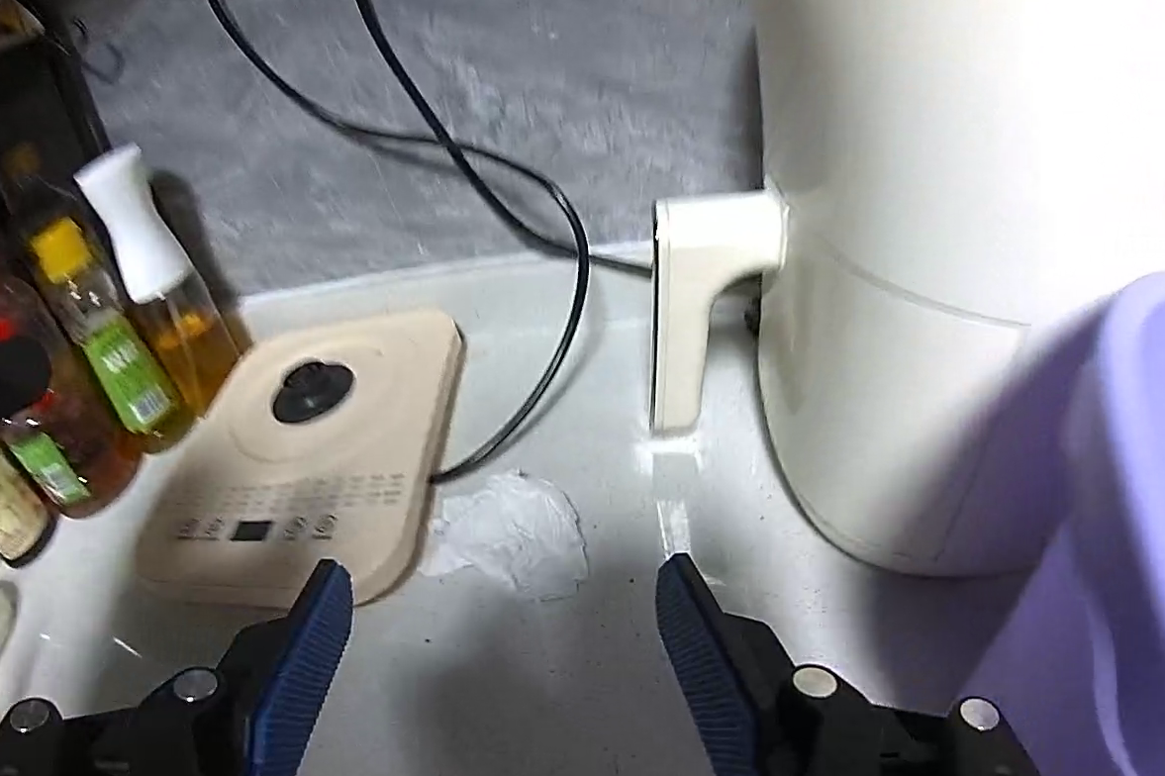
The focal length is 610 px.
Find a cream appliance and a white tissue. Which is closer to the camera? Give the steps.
Cream appliance: at (937, 294), depth ≈ 14.2 cm
White tissue: at (514, 531), depth ≈ 26.8 cm
Comparison: 14.2 < 26.8
Answer: cream appliance
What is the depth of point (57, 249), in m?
0.31
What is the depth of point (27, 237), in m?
0.33
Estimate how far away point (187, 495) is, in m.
0.32
